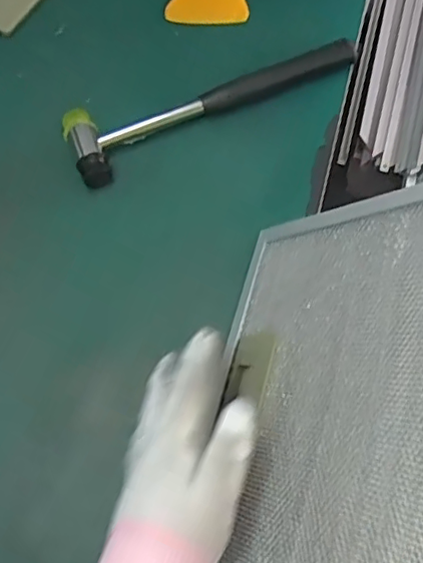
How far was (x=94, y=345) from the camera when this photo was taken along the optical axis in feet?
1.514

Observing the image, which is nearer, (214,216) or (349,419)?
(349,419)

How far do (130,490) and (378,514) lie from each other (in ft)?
0.437

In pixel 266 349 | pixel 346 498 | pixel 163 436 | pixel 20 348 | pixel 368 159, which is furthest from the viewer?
pixel 368 159

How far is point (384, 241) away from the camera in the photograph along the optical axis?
33.1 centimetres

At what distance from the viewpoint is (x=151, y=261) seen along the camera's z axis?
1.538ft

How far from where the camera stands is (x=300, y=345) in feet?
1.191

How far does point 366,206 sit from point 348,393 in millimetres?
115

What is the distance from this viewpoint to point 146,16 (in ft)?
1.725

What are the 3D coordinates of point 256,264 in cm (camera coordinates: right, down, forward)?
(3.4, -1.2, 44.5)

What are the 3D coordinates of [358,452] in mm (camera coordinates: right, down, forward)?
(77, 90, 299)

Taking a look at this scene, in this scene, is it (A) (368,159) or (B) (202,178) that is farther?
(A) (368,159)

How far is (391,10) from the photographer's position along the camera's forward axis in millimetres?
761

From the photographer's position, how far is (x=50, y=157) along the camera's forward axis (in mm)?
493

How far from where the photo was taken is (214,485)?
30.2 centimetres

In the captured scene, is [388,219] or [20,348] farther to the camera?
[20,348]

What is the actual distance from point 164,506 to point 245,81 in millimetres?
338

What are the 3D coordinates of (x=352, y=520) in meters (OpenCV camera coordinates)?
(0.071, 0.120, 0.285)

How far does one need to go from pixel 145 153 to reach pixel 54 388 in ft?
0.652

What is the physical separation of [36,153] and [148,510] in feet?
1.043

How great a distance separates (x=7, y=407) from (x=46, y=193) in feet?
0.562

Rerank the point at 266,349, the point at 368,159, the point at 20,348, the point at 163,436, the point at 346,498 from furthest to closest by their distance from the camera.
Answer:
the point at 368,159 → the point at 20,348 → the point at 266,349 → the point at 163,436 → the point at 346,498

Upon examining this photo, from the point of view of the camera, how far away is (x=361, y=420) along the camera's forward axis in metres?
0.306
